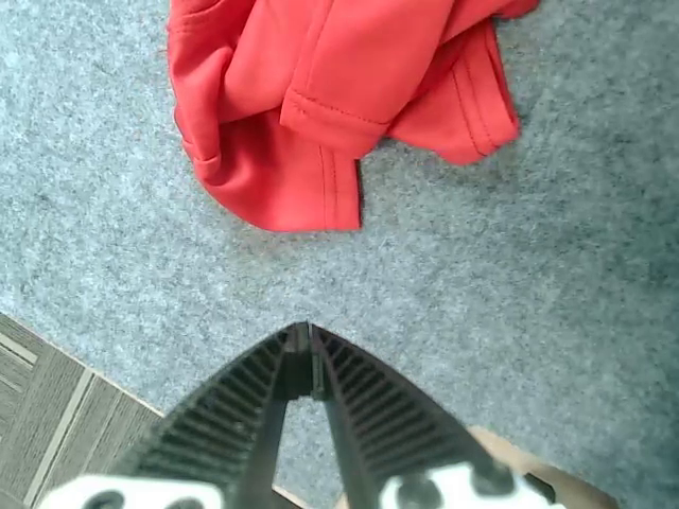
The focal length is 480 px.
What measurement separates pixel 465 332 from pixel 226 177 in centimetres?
13.9

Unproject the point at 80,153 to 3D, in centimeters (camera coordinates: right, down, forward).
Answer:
(-14.5, -5.8, 27.1)

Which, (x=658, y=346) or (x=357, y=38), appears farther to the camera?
(x=658, y=346)

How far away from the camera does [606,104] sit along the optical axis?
21.9cm

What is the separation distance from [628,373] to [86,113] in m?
0.311

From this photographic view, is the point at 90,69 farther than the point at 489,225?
Yes

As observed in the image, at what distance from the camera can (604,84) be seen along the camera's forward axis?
21.8 cm

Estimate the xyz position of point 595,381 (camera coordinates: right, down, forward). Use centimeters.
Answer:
(12.3, 6.0, 22.9)

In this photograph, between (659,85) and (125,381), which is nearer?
(659,85)

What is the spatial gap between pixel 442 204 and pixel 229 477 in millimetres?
183

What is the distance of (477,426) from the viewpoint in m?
0.240

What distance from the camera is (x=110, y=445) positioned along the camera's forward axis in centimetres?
110.1

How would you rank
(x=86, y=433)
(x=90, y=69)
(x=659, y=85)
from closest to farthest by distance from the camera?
(x=659, y=85) < (x=90, y=69) < (x=86, y=433)

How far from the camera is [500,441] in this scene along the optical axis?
0.779 ft

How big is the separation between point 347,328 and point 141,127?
0.156 meters

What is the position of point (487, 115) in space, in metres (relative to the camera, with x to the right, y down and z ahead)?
(0.065, -0.061, 0.209)

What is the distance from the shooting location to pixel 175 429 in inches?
3.57

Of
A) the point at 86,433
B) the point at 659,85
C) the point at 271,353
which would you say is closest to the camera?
the point at 271,353

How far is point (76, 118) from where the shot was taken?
269 mm

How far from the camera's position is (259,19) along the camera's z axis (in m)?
0.194

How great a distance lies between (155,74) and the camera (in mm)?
258

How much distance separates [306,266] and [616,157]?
15.7 cm

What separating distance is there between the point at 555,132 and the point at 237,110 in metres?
0.148
